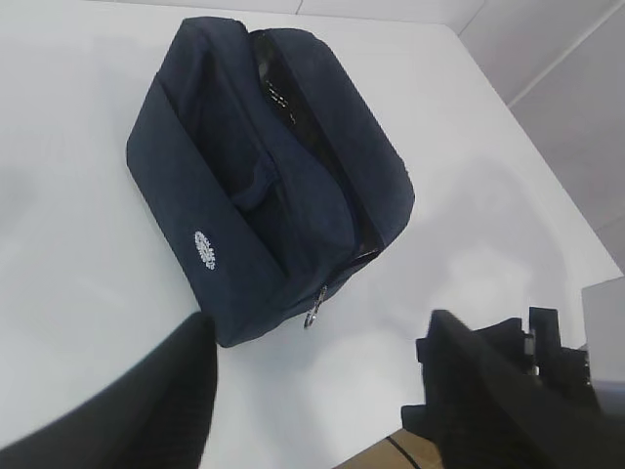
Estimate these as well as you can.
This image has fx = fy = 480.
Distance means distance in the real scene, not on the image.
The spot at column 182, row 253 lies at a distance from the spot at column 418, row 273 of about 10.9 in.
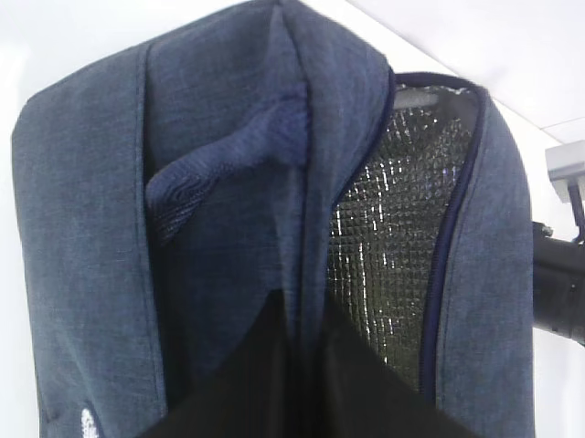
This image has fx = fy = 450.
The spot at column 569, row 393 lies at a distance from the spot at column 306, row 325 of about 21.5 in.
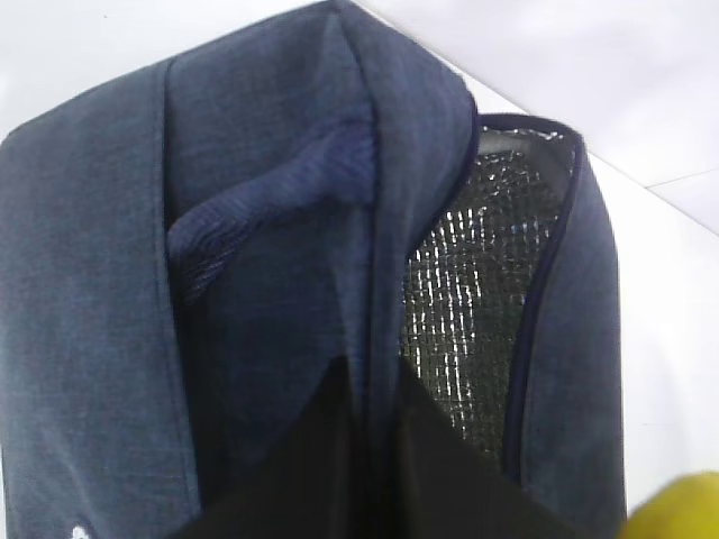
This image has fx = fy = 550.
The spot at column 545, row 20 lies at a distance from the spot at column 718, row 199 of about 11.3 in.
